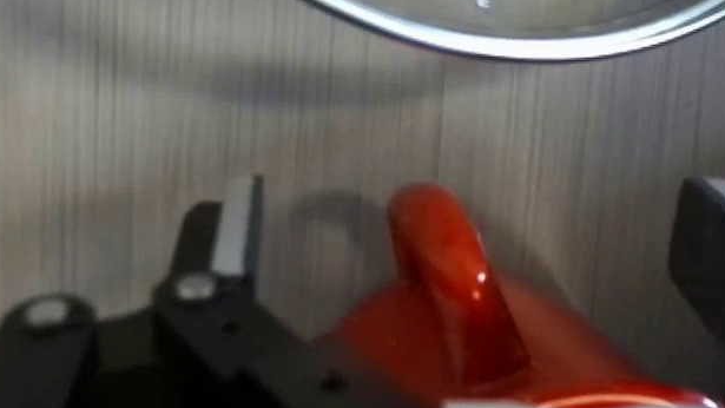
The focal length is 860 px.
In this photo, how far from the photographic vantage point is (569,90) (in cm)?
21.6

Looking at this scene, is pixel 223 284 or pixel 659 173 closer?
pixel 223 284

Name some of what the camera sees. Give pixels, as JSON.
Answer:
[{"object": "glass lid", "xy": [519, 35]}, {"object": "orange cup", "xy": [364, 337]}]

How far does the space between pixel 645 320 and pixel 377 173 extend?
80 millimetres

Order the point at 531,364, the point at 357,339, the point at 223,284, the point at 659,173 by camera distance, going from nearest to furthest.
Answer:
1. the point at 223,284
2. the point at 531,364
3. the point at 357,339
4. the point at 659,173

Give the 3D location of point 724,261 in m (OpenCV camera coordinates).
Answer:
(0.061, 0.009, 0.153)

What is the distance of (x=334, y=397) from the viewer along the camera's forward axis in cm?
9.3

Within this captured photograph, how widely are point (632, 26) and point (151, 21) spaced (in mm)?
107

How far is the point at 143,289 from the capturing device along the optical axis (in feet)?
0.696

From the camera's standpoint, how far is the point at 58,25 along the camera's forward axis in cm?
19.6

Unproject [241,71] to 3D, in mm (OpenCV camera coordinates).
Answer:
(-29, -32, 204)

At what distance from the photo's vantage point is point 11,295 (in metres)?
0.208

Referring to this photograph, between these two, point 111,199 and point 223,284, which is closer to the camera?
point 223,284

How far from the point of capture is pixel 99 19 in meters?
0.197

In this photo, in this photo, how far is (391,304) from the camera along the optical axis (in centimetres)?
20.3

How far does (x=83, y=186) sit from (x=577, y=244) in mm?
124

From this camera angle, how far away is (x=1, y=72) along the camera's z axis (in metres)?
0.197

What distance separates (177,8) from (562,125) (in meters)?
0.099
